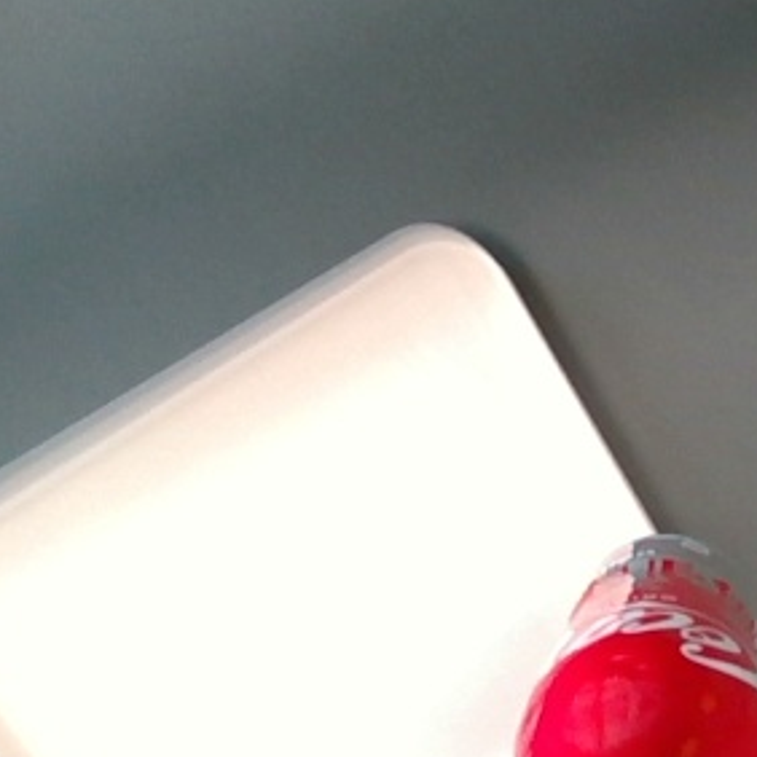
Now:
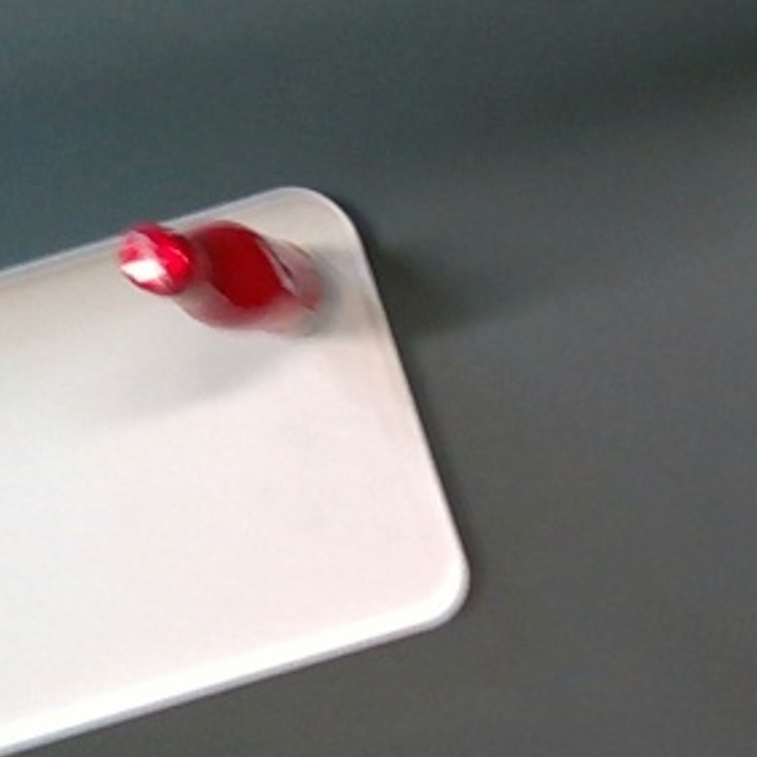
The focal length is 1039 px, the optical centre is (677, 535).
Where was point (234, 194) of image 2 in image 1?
[348, 257]
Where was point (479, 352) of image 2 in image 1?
[689, 389]
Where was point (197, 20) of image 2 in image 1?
[251, 43]
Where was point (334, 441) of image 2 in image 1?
[534, 534]
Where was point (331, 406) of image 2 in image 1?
[522, 493]
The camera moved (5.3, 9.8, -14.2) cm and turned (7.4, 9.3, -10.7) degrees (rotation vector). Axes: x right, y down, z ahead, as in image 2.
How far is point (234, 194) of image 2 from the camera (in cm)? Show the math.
Match in image 1: (348, 257)
Lens distortion: small
Corrected for the turn = (348, 257) rotated by (-7.4, -9.3, 10.7) degrees = (213, 310)
Disparity in y = 310 - 194 = 116 px
Pixels from centre = 310 - 535 = -225 px
Depth = (focal length * move down - pixels from centre * move ahead) / disparity = (1039 * 9.8 - (-225) * (-14.2)) / 116 = (10182.2 - 3195) / 116 = 6987.2 / 116 = 60.2 cm
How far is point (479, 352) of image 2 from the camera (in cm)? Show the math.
Match in image 1: (689, 389)
Lens distortion: small
Corrected for the turn = (689, 389) rotated by (-7.4, -9.3, 10.7) degrees = (535, 512)
Disparity in y = 512 - 352 = 160 px
Pixels from centre = 512 - 535 = -23 px
Depth = (focal length * move down - pixels from centre * move ahead) / disparity = (1039 * 9.8 - (-23) * (-14.2)) / 160 = (10182.2 - 326.6) / 160 = 9855.6 / 160 = 61.6 cm
